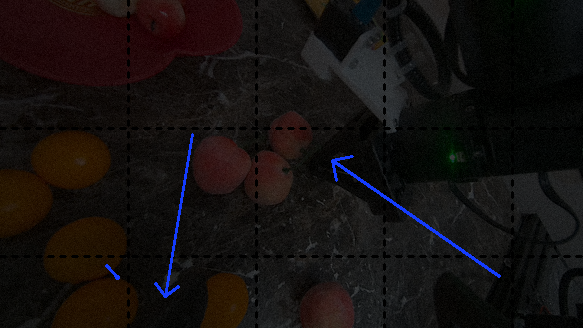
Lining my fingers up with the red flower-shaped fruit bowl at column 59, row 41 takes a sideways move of 19.4 cm left.
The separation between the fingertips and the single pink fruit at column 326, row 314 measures 9.3 cm.
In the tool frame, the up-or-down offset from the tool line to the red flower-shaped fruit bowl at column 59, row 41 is 7.8 cm up.
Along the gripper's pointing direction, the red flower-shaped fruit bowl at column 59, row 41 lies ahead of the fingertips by 13.0 cm.
